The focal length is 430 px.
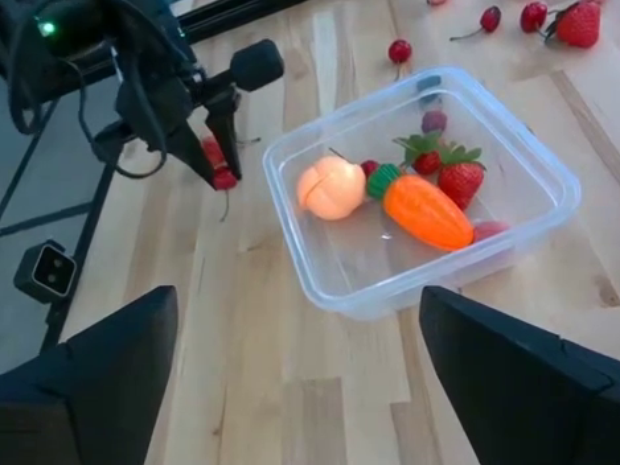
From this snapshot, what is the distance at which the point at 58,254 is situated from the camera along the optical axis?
0.421 meters

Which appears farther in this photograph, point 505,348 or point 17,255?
point 17,255

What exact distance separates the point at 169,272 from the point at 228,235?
0.066m

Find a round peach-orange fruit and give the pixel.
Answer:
(332, 186)

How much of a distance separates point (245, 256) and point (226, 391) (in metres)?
0.119

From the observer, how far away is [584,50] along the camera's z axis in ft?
1.312

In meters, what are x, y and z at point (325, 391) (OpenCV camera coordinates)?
(0.010, 0.108, 0.294)

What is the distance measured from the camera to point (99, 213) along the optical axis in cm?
49.4

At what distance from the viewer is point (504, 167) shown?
1.045 ft

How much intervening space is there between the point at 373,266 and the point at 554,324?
0.400ft

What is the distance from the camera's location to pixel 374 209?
367 mm

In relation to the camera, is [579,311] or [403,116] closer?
[579,311]

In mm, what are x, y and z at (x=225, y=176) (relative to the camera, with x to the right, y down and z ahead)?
(-85, -56, 421)

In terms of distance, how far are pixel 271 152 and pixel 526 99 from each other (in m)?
0.227

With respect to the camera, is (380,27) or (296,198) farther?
(380,27)

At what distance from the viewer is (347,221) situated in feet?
1.212

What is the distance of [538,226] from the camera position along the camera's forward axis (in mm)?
243

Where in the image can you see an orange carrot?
[430,213]

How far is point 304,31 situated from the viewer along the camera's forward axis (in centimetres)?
57.9
